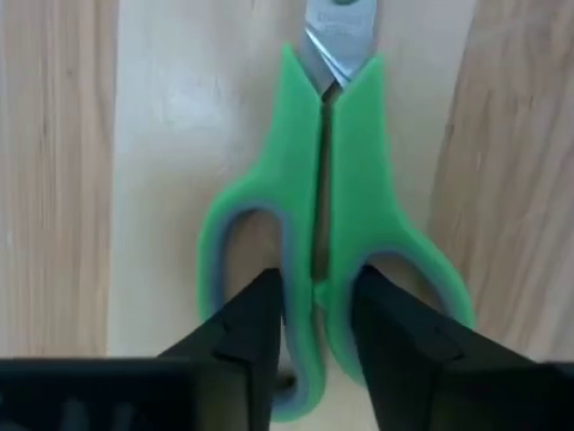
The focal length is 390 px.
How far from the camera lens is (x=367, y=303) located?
0.088 m

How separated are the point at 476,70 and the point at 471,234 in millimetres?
40

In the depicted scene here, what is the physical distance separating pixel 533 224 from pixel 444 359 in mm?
57

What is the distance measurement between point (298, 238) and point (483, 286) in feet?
0.169

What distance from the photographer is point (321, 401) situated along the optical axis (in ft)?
0.370

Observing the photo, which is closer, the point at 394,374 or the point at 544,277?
the point at 394,374

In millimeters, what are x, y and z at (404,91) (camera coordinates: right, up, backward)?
(27, 28, -89)

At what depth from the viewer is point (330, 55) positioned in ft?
0.288

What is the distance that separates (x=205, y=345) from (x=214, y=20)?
75mm

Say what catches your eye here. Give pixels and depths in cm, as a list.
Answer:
- green scissors (362,204): 9.3 cm

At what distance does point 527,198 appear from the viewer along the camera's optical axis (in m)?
0.095

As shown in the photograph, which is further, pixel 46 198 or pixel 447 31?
pixel 46 198

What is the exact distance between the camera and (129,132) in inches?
4.07

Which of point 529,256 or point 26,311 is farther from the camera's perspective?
point 26,311

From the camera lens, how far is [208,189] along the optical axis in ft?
0.342

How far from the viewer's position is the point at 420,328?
0.229 feet

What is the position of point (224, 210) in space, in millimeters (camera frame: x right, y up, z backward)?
(-16, 1, -98)

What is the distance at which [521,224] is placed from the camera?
0.097 meters
